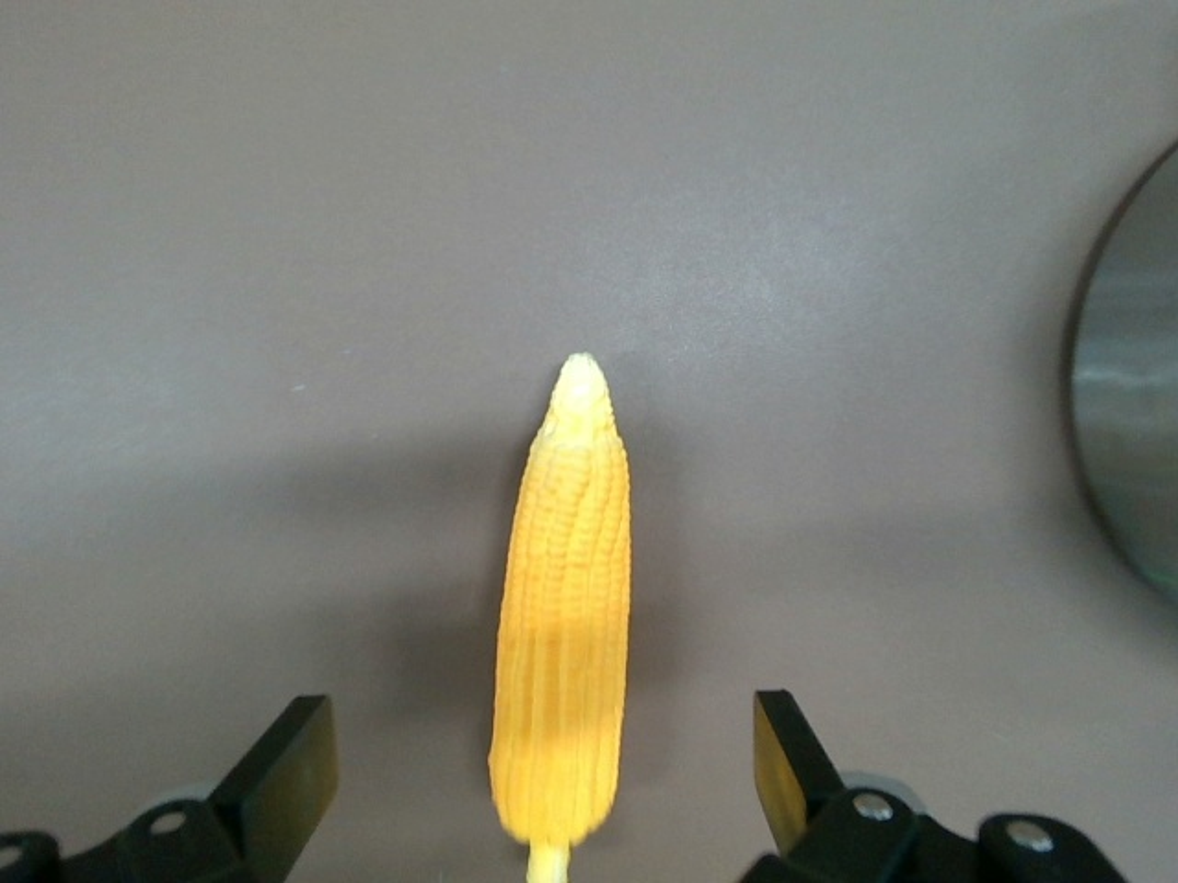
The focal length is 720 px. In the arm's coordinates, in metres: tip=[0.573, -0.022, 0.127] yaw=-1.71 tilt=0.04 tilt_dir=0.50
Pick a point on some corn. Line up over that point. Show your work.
Corn: pixel (565, 593)
Where the gripper would land: (565, 597)
Gap right in the image ≈ 0.001 m
Gap up in the image ≈ 0.001 m
Image right, in the arm's axes = (cos(yaw), sin(yaw)) = (cos(-1.71), sin(-1.71)) = (-0.139, -0.990)
Image up, in the arm's axes = (-sin(yaw), cos(yaw)) = (0.990, -0.139)
Move = gap right × image right + gap up × image up = 0.001 × (-0.139, -0.990) + 0.001 × (0.990, -0.139) = (0.001, -0.001) m
Target = tip + move = (0.573, -0.022) + (0.001, -0.001) = (0.574, -0.023) m
Length of the move = √(0.001² + (-0.001)²) = 0.001 m
Already lined up (within 0.02 m)? 0.001 < 0.02, so yes
